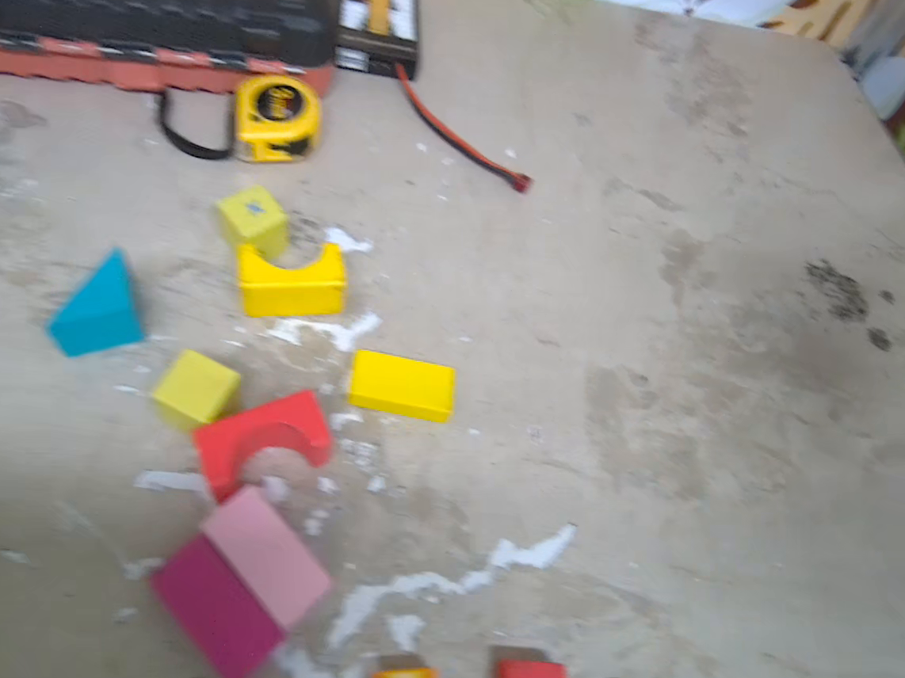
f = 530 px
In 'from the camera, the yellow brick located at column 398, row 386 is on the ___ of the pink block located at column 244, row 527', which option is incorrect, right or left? left
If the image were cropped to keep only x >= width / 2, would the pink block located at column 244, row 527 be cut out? yes
